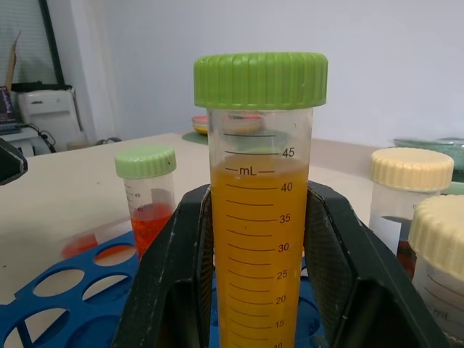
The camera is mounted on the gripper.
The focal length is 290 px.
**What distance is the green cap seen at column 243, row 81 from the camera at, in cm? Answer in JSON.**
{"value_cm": 6.4}

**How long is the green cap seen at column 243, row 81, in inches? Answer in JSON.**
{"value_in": 1.3}

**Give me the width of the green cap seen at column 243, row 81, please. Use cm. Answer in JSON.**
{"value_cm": 1.2}

